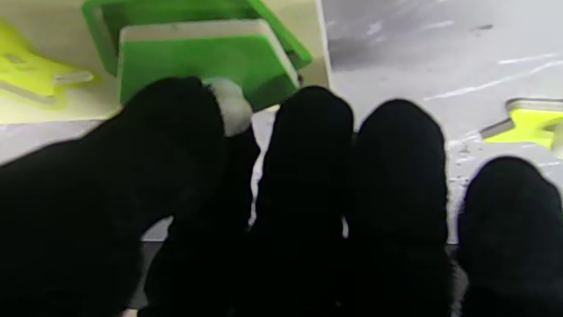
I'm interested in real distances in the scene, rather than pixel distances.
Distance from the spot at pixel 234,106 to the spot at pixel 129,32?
Roughly 1.1 in in a straight line.

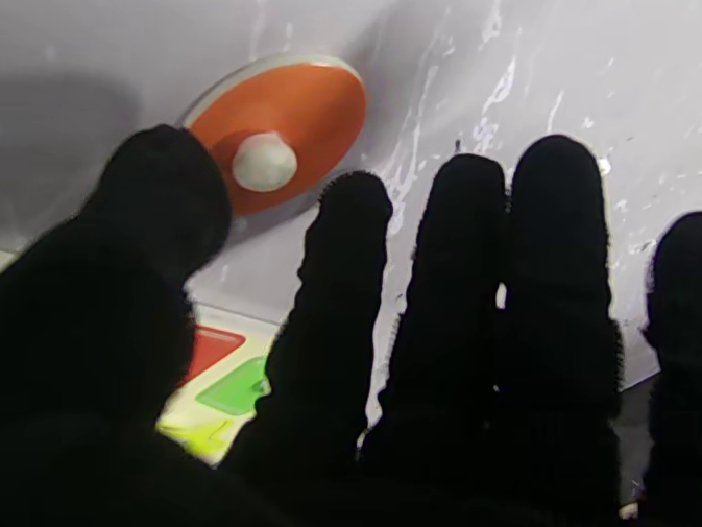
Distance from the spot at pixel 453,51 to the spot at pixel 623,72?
Roughly 2.3 in in a straight line.

